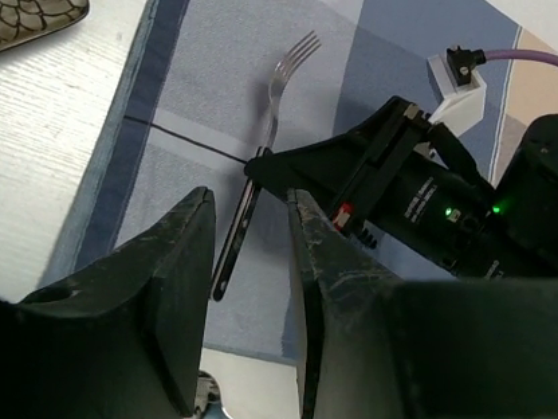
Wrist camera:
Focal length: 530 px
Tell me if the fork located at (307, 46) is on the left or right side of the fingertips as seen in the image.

Right

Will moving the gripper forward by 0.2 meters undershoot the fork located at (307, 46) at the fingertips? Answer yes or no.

Yes

